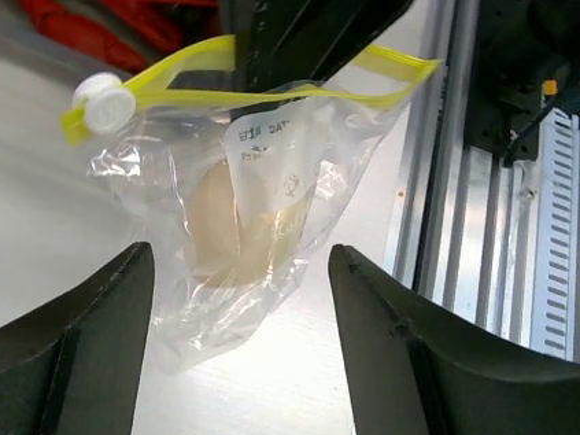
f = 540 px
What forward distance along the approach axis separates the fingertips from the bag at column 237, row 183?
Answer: Approximately 0.050 meters.
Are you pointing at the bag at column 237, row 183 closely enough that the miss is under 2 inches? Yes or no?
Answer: Yes
